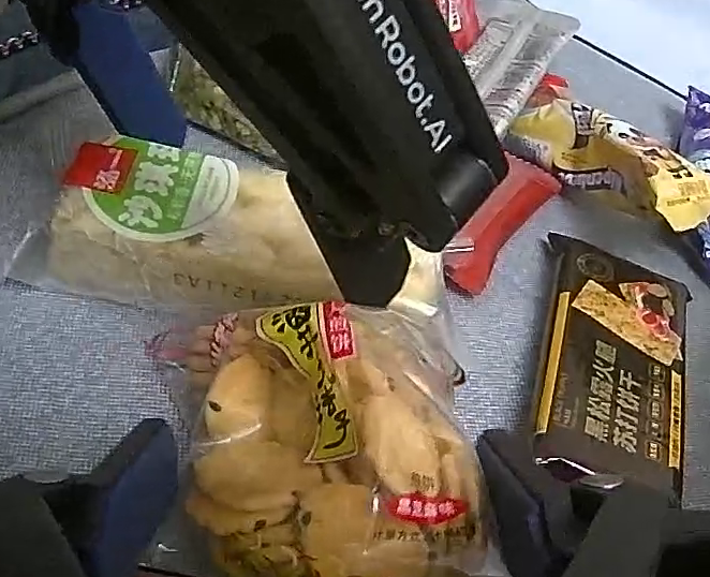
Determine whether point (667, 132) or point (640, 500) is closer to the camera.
point (640, 500)
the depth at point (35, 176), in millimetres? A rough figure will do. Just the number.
236
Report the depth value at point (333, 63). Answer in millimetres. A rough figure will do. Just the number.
100
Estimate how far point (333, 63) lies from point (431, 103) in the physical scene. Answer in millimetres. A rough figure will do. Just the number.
17
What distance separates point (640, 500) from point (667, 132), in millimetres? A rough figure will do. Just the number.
316
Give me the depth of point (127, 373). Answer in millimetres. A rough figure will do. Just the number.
198
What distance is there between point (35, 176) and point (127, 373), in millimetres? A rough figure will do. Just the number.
80
